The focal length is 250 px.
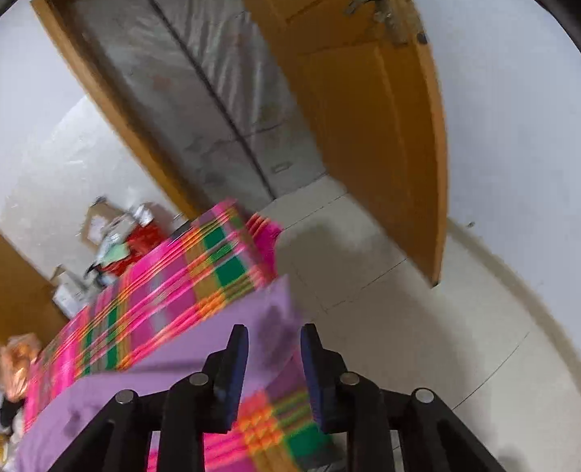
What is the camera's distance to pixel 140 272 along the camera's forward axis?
0.333 metres

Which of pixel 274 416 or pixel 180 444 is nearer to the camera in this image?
pixel 180 444

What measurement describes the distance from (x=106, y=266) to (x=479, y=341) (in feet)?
4.810

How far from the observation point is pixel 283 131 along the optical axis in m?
1.405

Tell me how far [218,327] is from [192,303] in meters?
0.062

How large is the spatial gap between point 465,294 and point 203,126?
1467 millimetres

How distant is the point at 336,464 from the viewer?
0.307ft

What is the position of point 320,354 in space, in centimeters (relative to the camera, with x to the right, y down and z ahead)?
(1.2, 4.5, 8.8)

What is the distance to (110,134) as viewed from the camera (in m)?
0.807

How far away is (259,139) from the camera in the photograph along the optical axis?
4.541ft

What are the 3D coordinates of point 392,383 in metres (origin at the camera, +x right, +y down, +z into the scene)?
(0.346, 0.470, 0.662)

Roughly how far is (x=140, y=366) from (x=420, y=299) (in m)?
0.921

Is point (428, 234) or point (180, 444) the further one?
point (428, 234)

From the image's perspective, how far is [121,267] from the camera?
0.856 metres

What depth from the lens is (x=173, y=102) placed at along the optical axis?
1.076 meters

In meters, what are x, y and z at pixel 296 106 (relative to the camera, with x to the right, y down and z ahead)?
(0.044, -0.777, 1.339)

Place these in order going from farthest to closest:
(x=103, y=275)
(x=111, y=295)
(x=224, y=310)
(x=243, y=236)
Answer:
(x=103, y=275) → (x=111, y=295) → (x=243, y=236) → (x=224, y=310)

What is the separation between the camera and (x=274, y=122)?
53.29 inches

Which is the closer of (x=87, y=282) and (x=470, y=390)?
(x=470, y=390)

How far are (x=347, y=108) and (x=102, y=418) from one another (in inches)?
37.80

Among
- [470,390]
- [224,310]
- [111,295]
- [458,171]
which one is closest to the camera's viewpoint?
[224,310]

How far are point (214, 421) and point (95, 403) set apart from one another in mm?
269

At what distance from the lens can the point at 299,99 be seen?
123.5 centimetres
